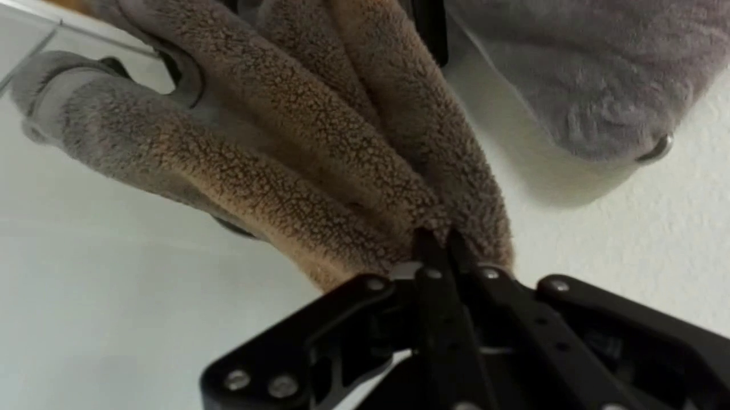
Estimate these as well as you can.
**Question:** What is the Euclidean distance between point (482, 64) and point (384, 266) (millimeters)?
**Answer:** Estimated: 680 millimeters.

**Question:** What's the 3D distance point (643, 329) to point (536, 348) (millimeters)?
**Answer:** I get 34 millimeters.

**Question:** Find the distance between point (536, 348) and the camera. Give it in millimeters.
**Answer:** Somewhere near 88 millimeters.

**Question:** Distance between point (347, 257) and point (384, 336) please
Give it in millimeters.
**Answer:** approx 50 millimeters

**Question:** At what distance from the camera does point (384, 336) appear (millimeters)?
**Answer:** Estimated at 122 millimeters.

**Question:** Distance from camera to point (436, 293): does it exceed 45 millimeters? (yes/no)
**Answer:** Yes

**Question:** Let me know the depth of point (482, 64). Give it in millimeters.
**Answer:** 752 millimeters, roughly.

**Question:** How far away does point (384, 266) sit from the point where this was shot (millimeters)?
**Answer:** Point (384, 266) sits about 166 millimeters away.

